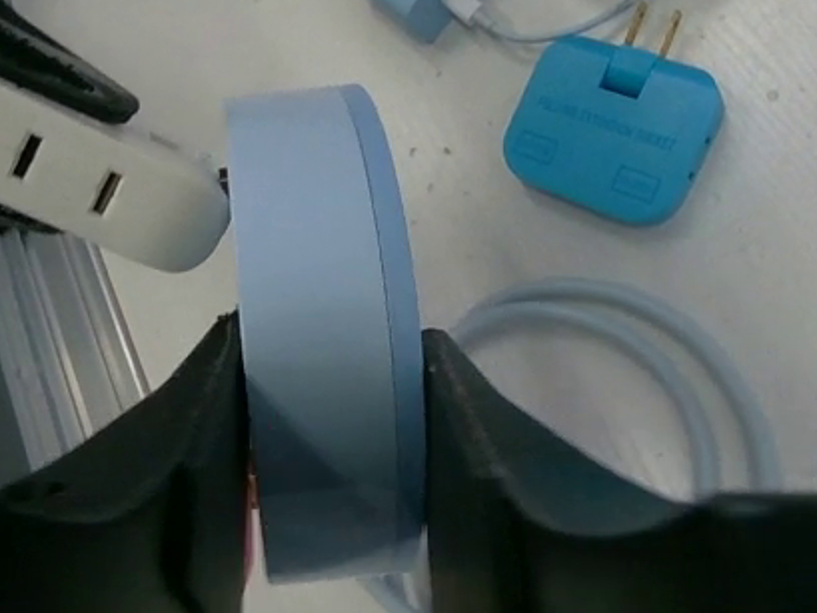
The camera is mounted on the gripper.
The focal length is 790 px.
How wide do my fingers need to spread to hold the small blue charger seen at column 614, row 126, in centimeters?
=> About 6.5 cm.
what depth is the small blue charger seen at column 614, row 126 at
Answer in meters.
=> Looks like 0.264 m.
